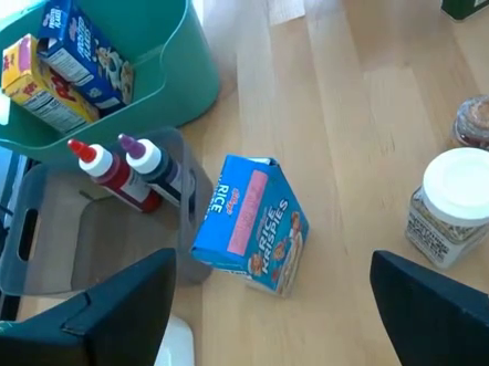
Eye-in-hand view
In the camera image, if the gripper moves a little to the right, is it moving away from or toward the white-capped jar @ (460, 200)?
toward
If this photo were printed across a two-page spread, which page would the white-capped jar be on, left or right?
right
